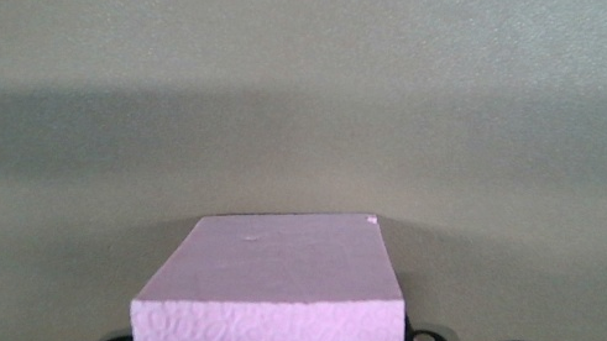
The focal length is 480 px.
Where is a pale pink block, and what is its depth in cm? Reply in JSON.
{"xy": [297, 290], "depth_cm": 10.9}
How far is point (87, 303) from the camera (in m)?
0.17
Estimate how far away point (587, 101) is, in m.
0.16
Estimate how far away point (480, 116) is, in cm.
15.9
